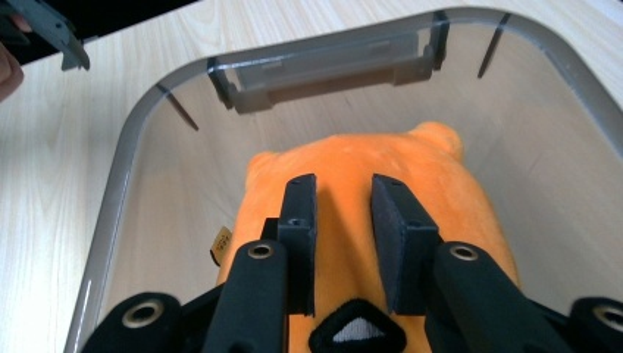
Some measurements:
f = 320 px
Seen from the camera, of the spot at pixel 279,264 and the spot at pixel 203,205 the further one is the spot at pixel 203,205.
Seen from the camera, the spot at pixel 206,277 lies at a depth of 0.224 m.
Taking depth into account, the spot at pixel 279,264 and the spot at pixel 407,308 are 0.035 m apart.
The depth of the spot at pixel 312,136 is 0.266 m.
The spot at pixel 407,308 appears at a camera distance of 0.076 m.
